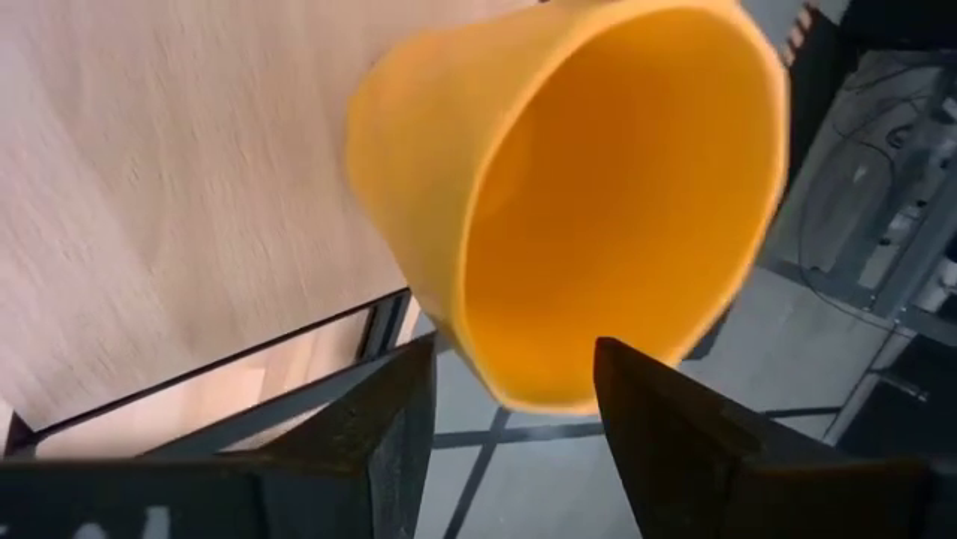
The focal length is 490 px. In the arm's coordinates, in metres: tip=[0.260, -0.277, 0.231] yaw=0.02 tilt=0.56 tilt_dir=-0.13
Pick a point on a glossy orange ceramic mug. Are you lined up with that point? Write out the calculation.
Glossy orange ceramic mug: pixel (565, 126)
Where the gripper would land: (367, 227)
Gap right in the image ≈ 0.056 m
Gap up in the image ≈ 0.039 m
Image right, in the arm's axes = (cos(yaw), sin(yaw)) = (cos(0.02), sin(0.02)) = (1.000, 0.020)
Image up, in the arm's axes = (-sin(yaw), cos(yaw)) = (-0.020, 1.000)
Move = gap right · image right + gap up · image up = 0.056 · (1.000, 0.020) + 0.039 · (-0.020, 1.000) = (0.055, 0.040) m
Target = tip + move = (0.260, -0.277) + (0.055, 0.040) = (0.315, -0.237) m
Length of the move = √(0.055² + 0.040²) = 0.068 m
Lined up (within 0.02 m)? 0.068 ≥ 0.02, so no
